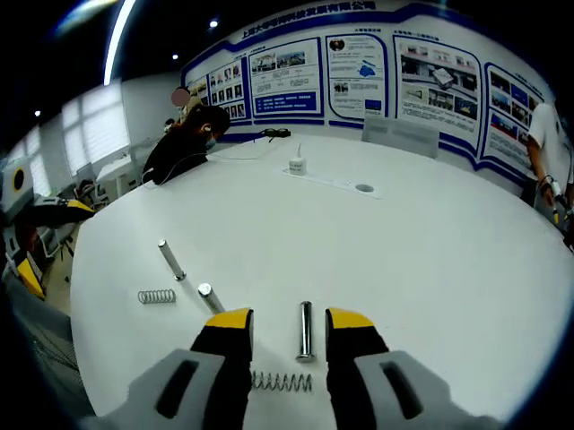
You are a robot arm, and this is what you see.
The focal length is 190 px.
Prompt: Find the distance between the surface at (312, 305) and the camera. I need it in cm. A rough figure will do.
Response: I'd say 17 centimetres.

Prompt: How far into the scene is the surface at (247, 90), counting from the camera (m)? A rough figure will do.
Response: Roughly 2.36 metres.

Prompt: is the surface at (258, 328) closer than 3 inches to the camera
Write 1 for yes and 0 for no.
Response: 0

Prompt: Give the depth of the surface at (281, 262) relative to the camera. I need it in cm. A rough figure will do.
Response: Somewhere near 23 centimetres.

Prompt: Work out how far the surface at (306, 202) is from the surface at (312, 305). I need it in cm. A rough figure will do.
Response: About 21 centimetres apart.

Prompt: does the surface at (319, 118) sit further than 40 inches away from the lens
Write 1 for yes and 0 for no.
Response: 1

